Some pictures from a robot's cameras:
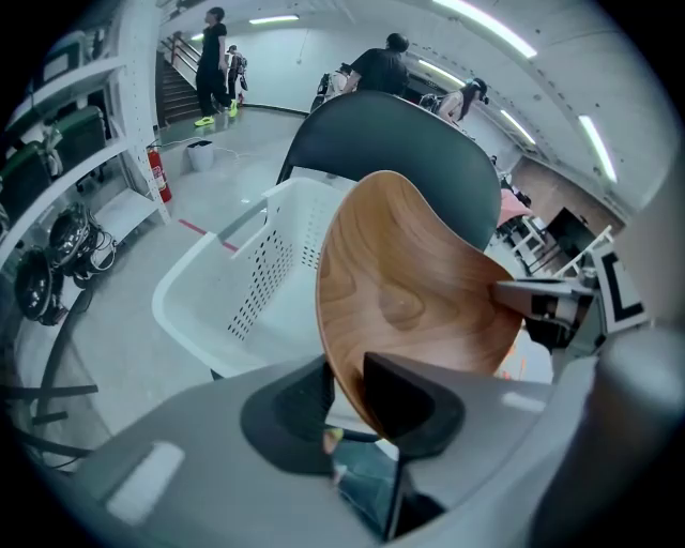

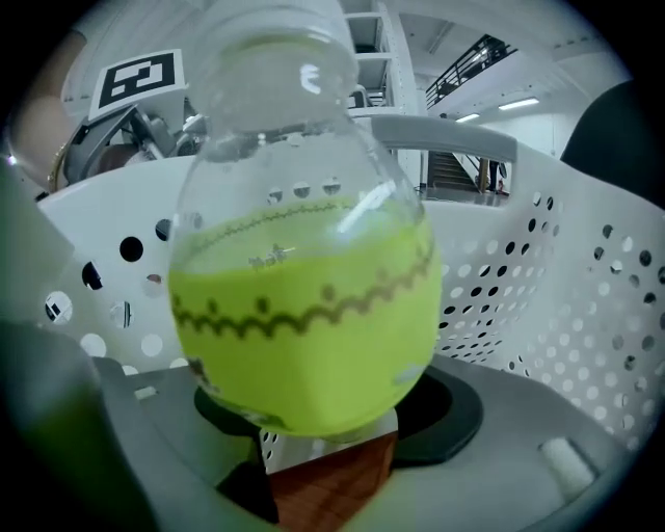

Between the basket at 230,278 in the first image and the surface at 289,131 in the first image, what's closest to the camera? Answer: The basket at 230,278 in the first image
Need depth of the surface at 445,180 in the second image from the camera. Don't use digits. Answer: Two hundred eighty-two centimetres
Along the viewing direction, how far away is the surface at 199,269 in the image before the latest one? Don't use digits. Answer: Eleven centimetres
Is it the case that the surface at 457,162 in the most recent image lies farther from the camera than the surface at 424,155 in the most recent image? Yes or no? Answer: Yes
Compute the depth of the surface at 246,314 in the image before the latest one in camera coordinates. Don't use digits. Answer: Twenty-three centimetres
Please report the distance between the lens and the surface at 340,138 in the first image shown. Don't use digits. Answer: Twenty-four centimetres
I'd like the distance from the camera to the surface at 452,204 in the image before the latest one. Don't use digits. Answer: Twenty-six centimetres
